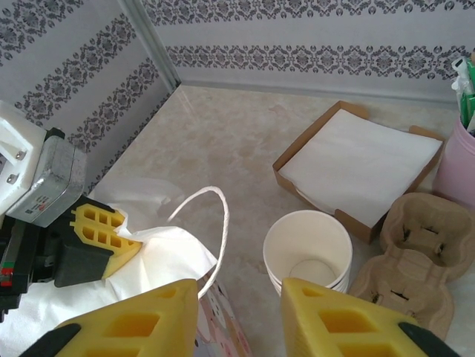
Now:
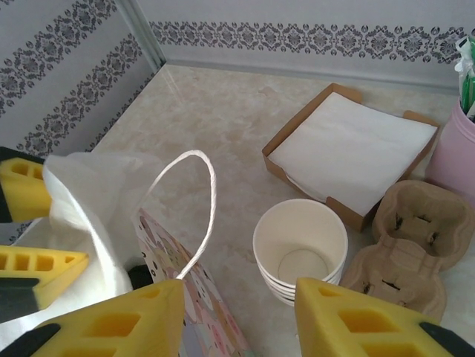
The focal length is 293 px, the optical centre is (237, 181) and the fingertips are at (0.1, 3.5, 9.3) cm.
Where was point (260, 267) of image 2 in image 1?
[271, 276]
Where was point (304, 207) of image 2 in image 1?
[311, 218]
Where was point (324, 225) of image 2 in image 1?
[330, 236]
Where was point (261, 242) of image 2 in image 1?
[271, 252]
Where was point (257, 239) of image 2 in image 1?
[267, 250]
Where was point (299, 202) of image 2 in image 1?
[306, 213]
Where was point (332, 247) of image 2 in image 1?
[338, 256]
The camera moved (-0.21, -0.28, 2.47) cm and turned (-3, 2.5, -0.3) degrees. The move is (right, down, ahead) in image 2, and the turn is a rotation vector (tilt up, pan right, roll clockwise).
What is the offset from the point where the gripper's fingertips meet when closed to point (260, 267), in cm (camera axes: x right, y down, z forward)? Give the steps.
In image 1: (271, 276)
Lens distortion: small
With the camera's turn undone = (271, 276) rotated by (3, -2.5, 0.3) degrees = (257, 259)
Shift in y = 259 - 267 = -8 px, too small to triangulate
Depth by eye: about 27.5 cm
Right of the camera = (x - centre x) * depth / focal length = (260 - 237) * 27.5 / 293 = 2.2 cm
Down from the camera = (y - centre y) * depth / focal length = (267 - 181) * 27.5 / 293 = 8.1 cm
Offset = (right, down, depth) - fingertips = (2.2, 8.1, 27.5) - (0.1, 3.5, 9.3) = (2.1, 4.6, 18.2) cm
If I closed now, would that point be between the fingertips? no
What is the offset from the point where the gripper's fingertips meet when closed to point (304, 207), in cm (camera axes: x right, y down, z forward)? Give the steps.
In image 1: (311, 218)
Lens distortion: small
With the camera's turn undone = (311, 218) rotated by (3, -2.5, 0.3) degrees = (297, 203)
Shift in x = 297 - 304 = -7 px, too small to triangulate
Depth by eye: about 30.0 cm
Right of the camera = (x - centre x) * depth / focal length = (304 - 237) * 30.0 / 293 = 6.9 cm
Down from the camera = (y - centre y) * depth / focal length = (207 - 181) * 30.0 / 293 = 2.7 cm
Offset = (right, down, depth) - fingertips = (6.9, 2.7, 30.0) - (0.1, 3.5, 9.3) = (6.8, -0.8, 20.7) cm
If I closed now, would that point be between the fingertips? no
